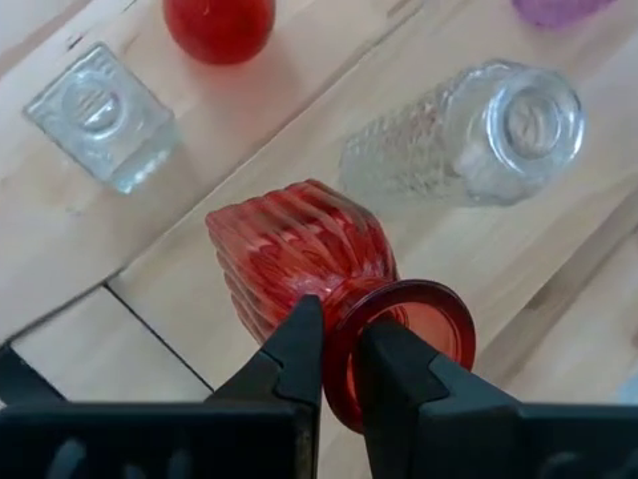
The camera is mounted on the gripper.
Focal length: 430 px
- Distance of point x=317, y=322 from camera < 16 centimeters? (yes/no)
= yes
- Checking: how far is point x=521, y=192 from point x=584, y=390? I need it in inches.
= 12.2
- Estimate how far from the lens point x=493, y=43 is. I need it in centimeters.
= 28.9
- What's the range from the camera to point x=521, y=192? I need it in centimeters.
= 15.2
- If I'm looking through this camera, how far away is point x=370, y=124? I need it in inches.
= 10.5
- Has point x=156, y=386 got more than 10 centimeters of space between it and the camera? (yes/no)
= yes
